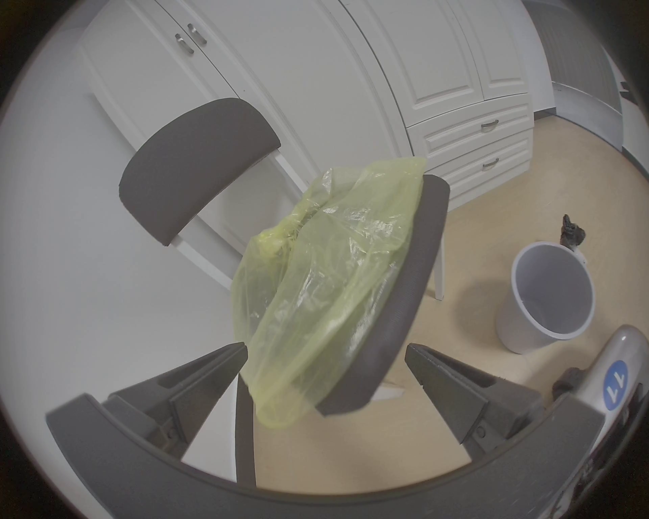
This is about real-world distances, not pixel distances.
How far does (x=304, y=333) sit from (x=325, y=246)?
87mm

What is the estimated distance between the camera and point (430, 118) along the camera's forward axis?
434mm

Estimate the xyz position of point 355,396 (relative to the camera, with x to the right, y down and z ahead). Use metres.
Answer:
(0.028, 0.121, 0.130)

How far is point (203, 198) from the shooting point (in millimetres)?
324

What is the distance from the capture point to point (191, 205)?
0.307m

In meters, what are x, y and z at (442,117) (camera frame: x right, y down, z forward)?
(0.406, -0.491, 0.424)

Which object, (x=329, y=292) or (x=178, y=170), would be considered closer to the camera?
(x=329, y=292)

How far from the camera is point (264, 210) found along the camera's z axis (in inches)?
24.07

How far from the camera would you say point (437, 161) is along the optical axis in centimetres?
53.8

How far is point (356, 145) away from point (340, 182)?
0.349 meters

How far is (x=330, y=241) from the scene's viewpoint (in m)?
0.184

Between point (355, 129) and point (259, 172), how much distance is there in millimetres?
332

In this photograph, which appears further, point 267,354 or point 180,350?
point 180,350

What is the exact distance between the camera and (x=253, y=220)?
63.3 centimetres

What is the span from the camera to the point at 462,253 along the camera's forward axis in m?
0.571

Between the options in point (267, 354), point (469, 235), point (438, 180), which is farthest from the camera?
point (469, 235)

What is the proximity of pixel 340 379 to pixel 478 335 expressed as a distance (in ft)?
1.713

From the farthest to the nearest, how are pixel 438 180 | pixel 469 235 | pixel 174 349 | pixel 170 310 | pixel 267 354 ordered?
pixel 469 235 → pixel 170 310 → pixel 174 349 → pixel 438 180 → pixel 267 354

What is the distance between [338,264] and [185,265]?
0.797 m

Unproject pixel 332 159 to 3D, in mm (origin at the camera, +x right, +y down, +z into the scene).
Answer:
(24, -326, 521)

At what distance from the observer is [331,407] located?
132 mm

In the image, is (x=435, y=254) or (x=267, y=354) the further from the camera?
(x=435, y=254)

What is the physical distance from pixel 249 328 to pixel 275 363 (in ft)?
0.241
